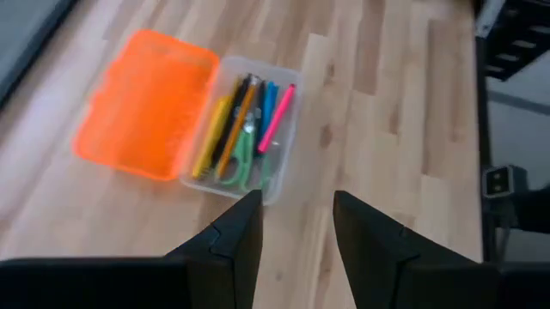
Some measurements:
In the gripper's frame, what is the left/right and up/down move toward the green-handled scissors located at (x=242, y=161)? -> Left: 5.9 centimetres and down: 8.4 centimetres
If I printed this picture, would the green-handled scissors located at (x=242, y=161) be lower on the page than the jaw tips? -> No
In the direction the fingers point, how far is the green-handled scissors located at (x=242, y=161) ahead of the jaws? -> About 26.7 centimetres
